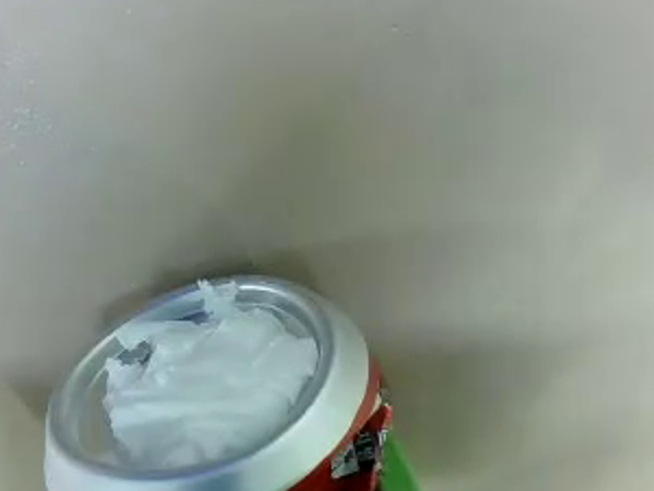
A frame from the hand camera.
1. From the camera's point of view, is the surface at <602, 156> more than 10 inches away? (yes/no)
no
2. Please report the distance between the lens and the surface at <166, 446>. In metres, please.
0.109 metres
